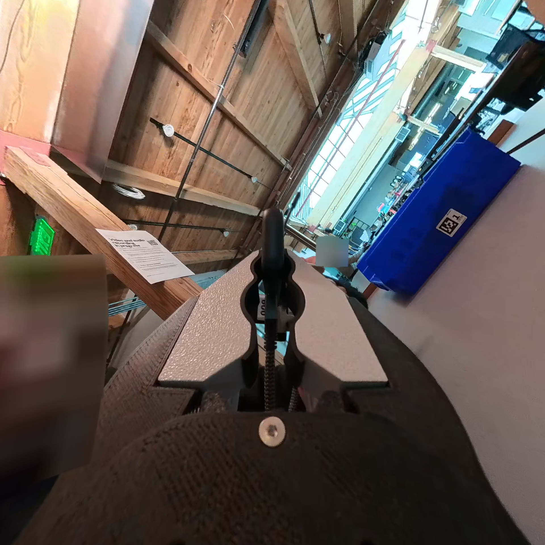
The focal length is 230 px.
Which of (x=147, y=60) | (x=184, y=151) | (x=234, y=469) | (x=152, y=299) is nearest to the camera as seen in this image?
(x=234, y=469)

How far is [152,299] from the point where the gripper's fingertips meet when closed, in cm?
110.9

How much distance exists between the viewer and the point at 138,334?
3.763 m

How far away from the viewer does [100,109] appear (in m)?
1.353

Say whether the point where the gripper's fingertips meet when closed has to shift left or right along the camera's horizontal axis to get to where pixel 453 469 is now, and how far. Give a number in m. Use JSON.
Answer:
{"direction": "right", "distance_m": 0.038}

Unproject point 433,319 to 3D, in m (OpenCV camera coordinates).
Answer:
(0.205, 0.060, 0.290)

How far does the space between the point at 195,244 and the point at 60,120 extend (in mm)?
3126

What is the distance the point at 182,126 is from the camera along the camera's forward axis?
112.72 inches

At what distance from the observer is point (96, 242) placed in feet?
3.863

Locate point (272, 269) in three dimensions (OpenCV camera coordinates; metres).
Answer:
(0.000, -0.002, 0.118)

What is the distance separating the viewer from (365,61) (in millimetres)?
4282

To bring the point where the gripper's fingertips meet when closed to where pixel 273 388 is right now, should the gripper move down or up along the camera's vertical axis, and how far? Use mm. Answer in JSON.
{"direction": "down", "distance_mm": 79}

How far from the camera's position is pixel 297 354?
7.1 centimetres

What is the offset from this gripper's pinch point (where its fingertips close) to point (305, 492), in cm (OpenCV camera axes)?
(0.6, 5.4, -11.1)

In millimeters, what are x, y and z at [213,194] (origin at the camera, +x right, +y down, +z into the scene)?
(-1013, -1327, 3894)

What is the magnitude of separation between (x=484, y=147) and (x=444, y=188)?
85mm

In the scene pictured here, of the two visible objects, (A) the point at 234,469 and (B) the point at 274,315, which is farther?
(B) the point at 274,315

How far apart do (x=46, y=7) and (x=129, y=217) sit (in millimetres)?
2067

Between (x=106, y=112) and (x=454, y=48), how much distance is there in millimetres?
6941

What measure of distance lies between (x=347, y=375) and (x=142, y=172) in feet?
10.658

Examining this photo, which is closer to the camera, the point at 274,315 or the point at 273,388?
the point at 273,388

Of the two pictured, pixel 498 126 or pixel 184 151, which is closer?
pixel 498 126

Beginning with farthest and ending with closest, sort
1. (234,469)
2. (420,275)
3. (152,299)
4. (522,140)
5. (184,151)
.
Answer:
(184,151) → (152,299) → (522,140) → (420,275) → (234,469)

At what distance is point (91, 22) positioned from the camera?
1.285 m

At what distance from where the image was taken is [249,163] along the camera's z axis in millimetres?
4412

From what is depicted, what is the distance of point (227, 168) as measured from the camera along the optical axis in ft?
13.093

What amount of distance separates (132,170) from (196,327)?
307.3 centimetres
